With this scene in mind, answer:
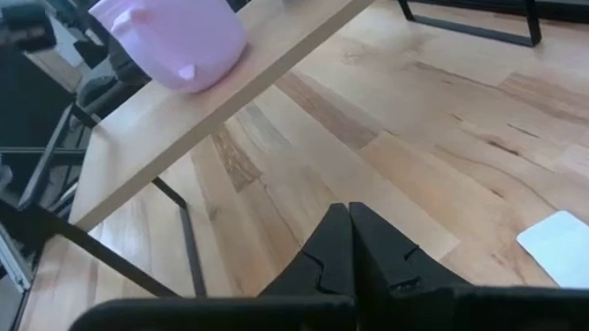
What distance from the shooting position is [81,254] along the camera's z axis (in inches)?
22.76

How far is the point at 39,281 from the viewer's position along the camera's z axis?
0.59m

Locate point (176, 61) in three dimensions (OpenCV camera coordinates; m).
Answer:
(-0.086, -0.076, 0.272)

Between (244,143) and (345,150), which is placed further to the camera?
(244,143)

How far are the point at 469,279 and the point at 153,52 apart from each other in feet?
0.86

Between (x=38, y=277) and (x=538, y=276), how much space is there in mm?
684

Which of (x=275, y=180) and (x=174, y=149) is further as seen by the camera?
(x=275, y=180)

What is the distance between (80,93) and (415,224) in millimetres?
1052

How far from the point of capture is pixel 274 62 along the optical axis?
0.26m

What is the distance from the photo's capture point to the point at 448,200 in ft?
0.94

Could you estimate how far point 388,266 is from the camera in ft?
0.22

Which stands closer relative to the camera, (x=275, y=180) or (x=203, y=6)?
(x=203, y=6)

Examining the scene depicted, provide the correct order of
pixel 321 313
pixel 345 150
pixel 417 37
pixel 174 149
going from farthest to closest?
pixel 417 37
pixel 345 150
pixel 174 149
pixel 321 313

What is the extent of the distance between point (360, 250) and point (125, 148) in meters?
0.28

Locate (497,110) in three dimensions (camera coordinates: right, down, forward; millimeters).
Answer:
(176, -48, 317)

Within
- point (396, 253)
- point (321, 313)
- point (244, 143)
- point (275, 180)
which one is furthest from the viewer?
point (244, 143)

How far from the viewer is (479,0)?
16.63 inches

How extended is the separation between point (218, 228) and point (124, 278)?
0.15 m

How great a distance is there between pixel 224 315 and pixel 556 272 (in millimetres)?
243

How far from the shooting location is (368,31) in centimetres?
54.7

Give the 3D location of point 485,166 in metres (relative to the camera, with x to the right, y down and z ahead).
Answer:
(0.149, 0.001, 0.287)

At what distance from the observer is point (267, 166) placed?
1.503 ft

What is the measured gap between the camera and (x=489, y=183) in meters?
0.28
